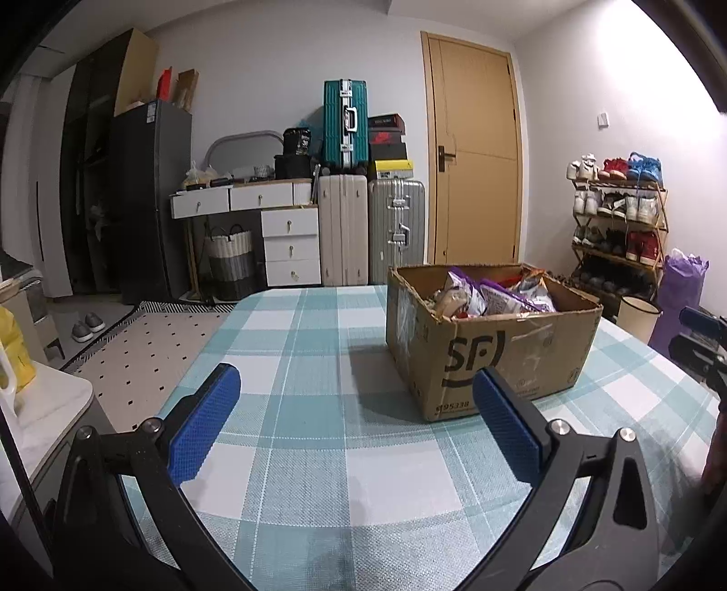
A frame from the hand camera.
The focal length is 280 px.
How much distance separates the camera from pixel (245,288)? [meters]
1.96 metres

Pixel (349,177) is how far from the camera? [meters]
1.73 metres

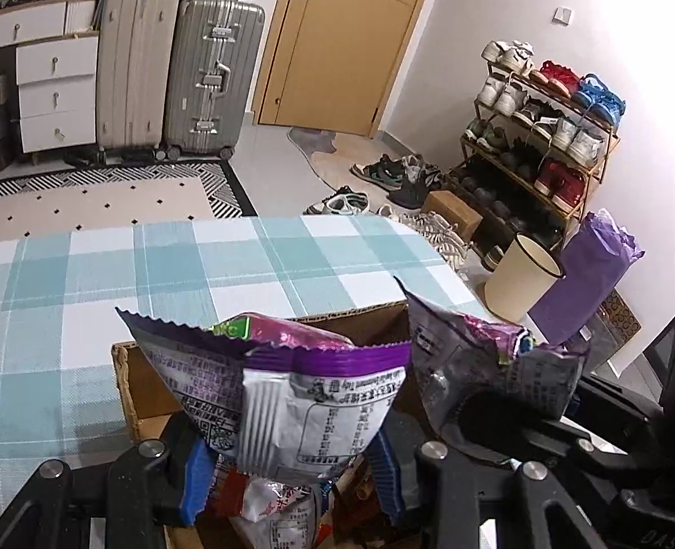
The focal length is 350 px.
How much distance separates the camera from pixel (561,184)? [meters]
1.31 metres

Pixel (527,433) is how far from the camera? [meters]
0.14 metres

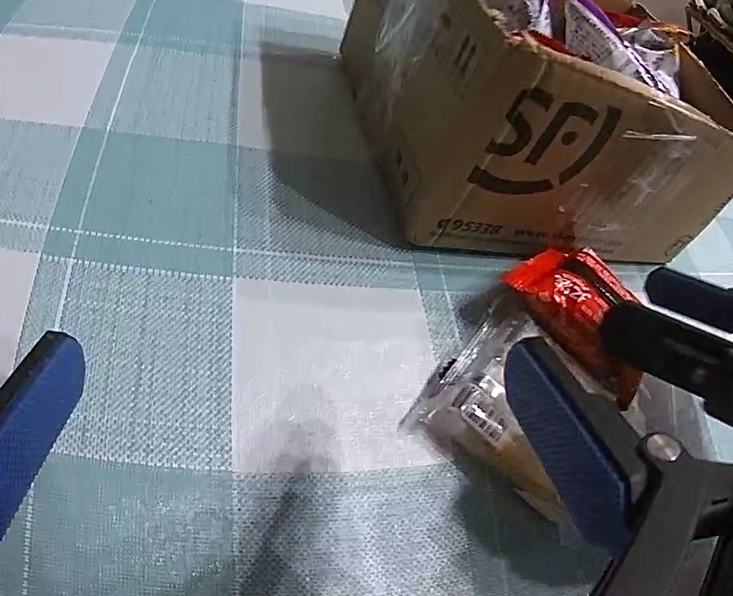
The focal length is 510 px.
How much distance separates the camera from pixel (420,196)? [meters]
0.22 metres

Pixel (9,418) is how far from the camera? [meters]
0.07 metres

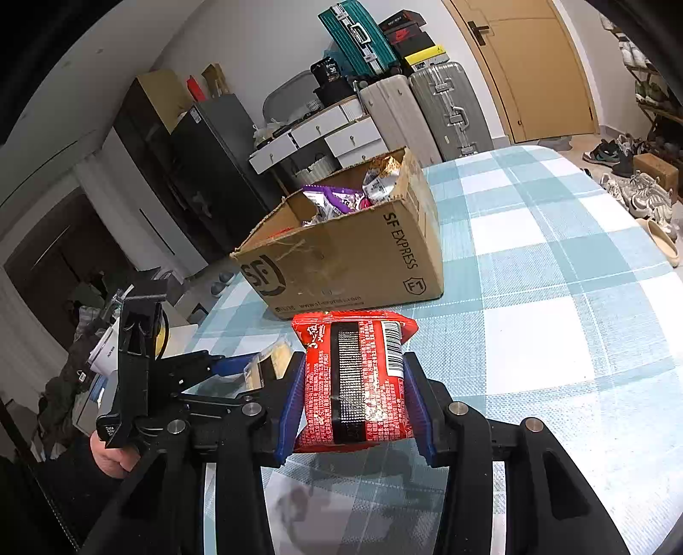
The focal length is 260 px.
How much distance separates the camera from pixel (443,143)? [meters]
1.50 metres

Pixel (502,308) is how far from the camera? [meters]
0.19 metres

